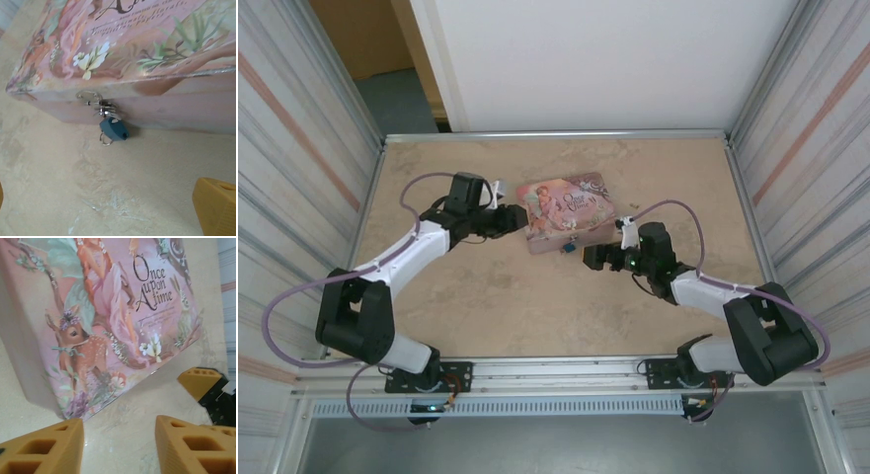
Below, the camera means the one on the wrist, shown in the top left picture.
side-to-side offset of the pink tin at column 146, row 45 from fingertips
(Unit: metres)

0.027 right

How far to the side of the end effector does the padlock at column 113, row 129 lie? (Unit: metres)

0.013 right

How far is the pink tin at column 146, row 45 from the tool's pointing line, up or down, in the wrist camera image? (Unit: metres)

0.062 up

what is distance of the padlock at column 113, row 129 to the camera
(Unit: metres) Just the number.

0.173

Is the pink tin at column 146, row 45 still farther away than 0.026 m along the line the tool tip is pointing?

Yes.

